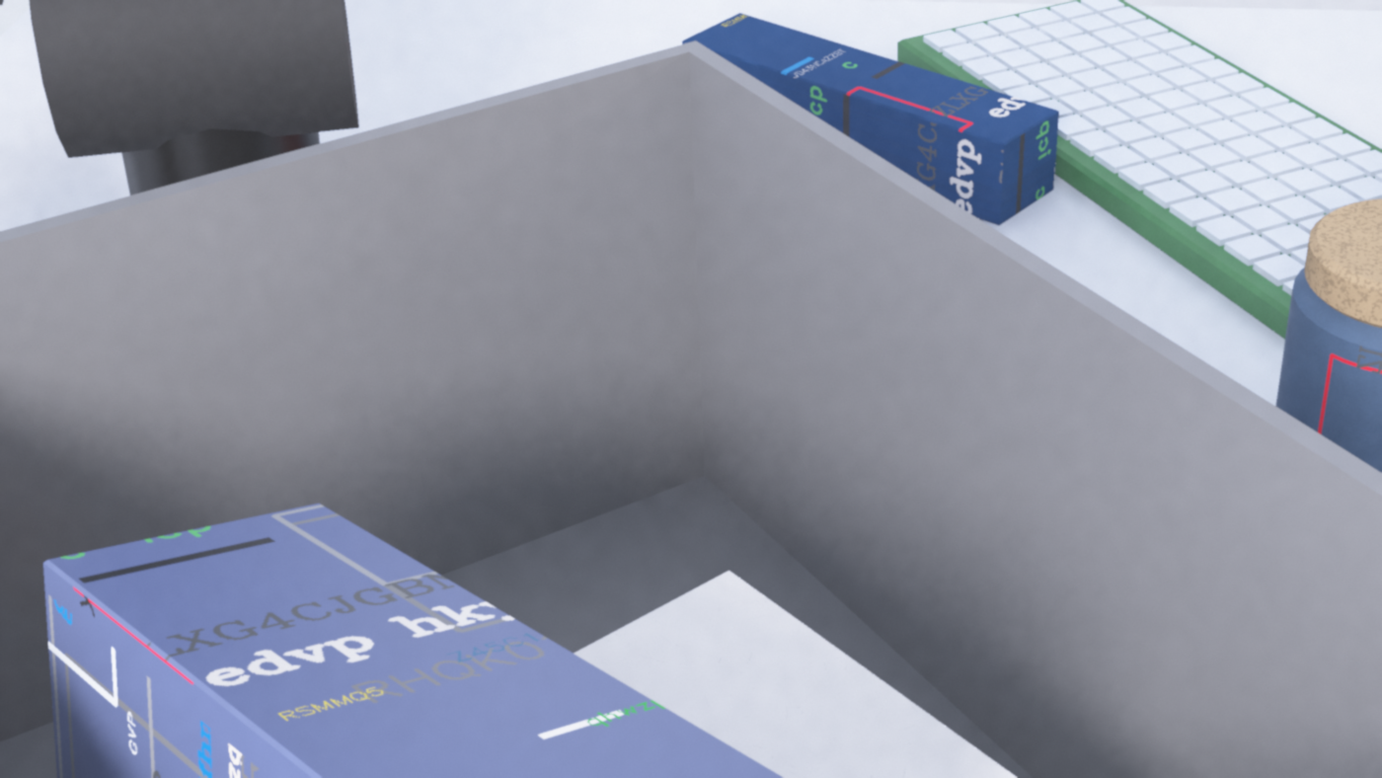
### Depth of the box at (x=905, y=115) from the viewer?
92.4 cm.

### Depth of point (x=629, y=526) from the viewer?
73.3 cm.

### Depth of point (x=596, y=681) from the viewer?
40.1 cm.

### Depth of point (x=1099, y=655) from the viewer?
56.9 cm.

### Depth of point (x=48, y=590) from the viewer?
45.4 cm.

